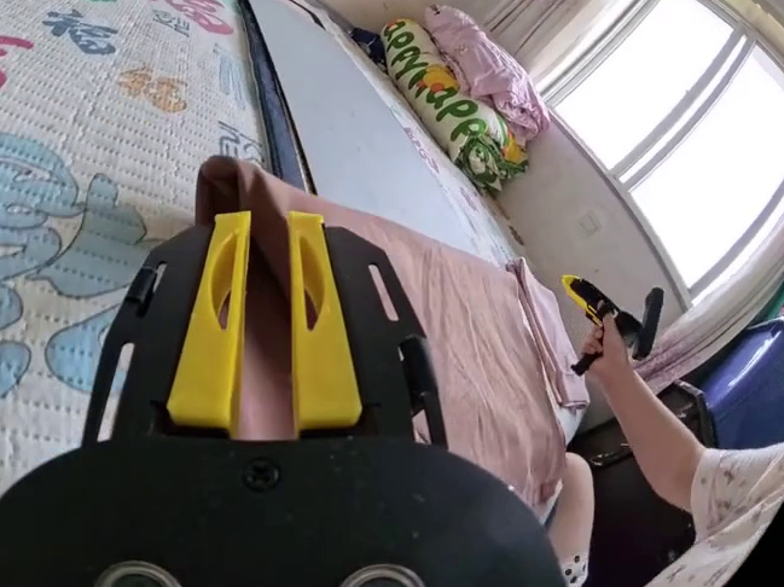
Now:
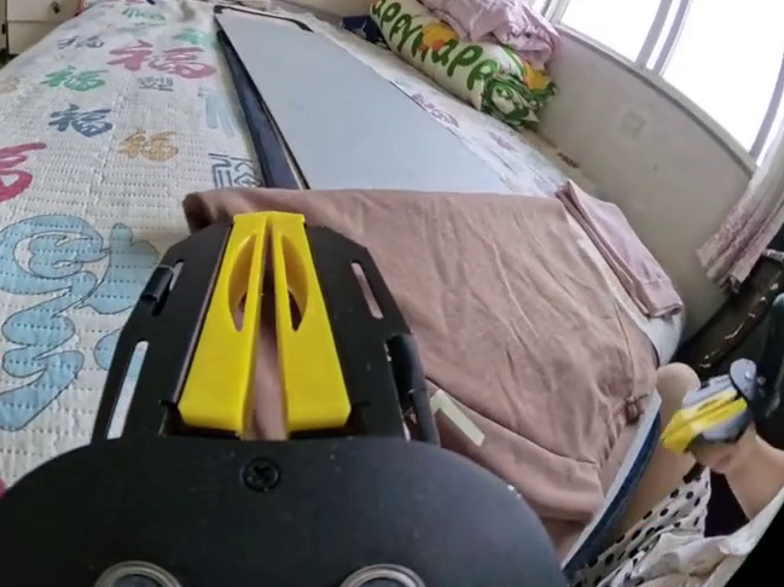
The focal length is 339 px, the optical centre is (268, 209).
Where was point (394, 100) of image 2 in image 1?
[390, 127]
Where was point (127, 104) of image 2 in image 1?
[137, 32]
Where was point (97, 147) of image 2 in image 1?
[93, 70]
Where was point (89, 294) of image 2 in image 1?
[49, 262]
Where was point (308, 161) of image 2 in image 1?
[317, 166]
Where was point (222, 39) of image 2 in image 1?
[243, 2]
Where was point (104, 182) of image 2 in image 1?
[93, 115]
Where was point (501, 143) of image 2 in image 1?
[468, 201]
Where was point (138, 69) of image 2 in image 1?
[154, 0]
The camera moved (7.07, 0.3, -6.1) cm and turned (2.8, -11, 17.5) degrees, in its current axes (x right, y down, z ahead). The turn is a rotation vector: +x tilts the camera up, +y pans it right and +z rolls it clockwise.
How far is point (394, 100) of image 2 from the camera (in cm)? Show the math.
Match in image 1: (390, 127)
Lens distortion: too large to triangulate
Depth ≈ 87.9 cm
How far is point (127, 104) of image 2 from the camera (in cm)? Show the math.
Match in image 1: (137, 32)
Lens distortion: too large to triangulate
Depth ≈ 51.1 cm
